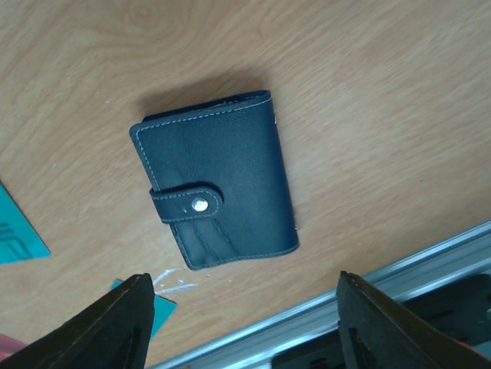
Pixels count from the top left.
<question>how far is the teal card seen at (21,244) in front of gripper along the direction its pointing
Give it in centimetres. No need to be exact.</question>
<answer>10 centimetres.</answer>
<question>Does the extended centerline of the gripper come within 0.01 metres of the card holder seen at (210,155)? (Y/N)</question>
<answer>N.</answer>
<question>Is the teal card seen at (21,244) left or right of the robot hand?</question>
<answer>Left.</answer>
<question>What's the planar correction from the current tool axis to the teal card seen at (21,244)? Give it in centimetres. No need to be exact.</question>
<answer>Left 16 centimetres and down 6 centimetres.</answer>
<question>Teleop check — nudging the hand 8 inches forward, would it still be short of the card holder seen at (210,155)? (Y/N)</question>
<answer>N.</answer>
